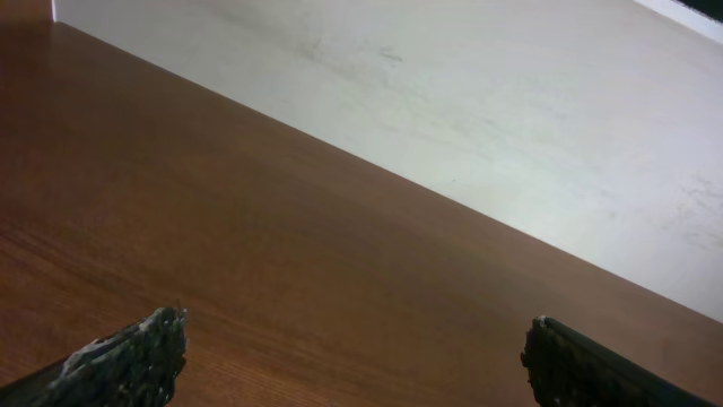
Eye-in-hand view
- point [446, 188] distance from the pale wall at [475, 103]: 5.9 in
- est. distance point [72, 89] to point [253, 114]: 9.4 in
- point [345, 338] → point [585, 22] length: 20.5 in
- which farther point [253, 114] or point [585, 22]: point [253, 114]
